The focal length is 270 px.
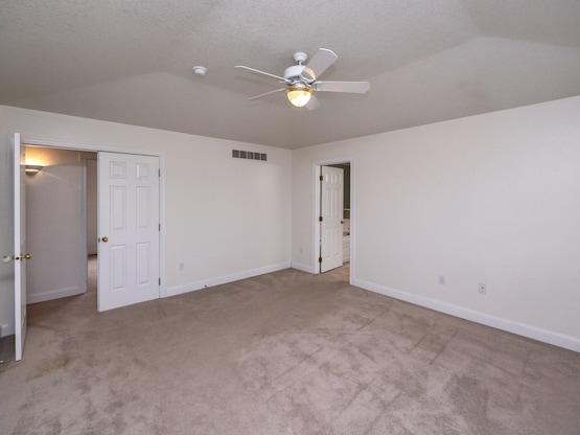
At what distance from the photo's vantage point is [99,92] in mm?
2860

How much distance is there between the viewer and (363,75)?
8.68 ft

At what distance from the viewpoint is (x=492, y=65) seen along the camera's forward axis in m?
2.38

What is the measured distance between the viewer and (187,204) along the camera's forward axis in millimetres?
4382

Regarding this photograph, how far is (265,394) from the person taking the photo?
2.11m

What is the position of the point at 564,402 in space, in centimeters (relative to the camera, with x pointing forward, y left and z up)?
(204, -206, -138)

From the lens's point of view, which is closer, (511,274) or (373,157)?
(511,274)

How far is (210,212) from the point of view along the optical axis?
15.3ft

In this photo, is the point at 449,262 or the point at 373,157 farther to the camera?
the point at 373,157

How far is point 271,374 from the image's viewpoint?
2.35 m

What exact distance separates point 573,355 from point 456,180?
6.92 feet

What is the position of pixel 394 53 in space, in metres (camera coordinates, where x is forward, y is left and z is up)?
(2.28, -0.87, 1.37)

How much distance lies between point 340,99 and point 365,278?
2.82 metres

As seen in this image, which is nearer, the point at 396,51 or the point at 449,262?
the point at 396,51

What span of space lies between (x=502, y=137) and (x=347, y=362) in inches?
119

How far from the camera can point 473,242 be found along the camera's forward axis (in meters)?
3.38

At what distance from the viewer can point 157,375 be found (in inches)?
92.4

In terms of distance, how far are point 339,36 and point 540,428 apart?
3.05 m

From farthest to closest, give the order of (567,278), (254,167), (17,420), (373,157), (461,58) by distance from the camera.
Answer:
(254,167) → (373,157) → (567,278) → (461,58) → (17,420)

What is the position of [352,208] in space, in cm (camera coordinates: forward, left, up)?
(471, -108, 16)

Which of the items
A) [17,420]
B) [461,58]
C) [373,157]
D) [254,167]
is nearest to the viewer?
[17,420]

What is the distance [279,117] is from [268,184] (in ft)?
5.67

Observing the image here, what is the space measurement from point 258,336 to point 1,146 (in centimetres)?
351
